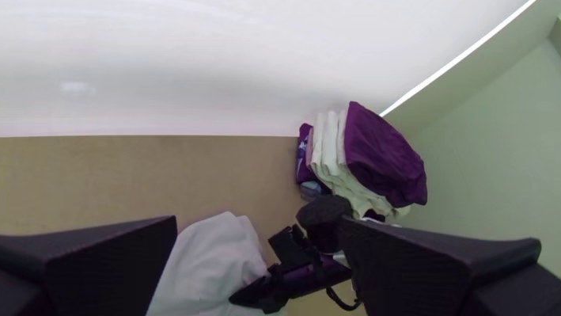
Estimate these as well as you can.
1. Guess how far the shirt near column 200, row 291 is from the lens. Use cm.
35.5 centimetres
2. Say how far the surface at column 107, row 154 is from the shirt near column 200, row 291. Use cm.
26.7 centimetres
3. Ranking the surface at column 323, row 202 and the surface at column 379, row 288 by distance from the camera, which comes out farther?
the surface at column 323, row 202
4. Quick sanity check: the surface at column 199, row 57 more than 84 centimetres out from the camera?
no
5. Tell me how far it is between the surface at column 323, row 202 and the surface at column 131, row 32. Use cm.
35.9 centimetres
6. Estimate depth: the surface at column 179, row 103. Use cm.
51.9 centimetres
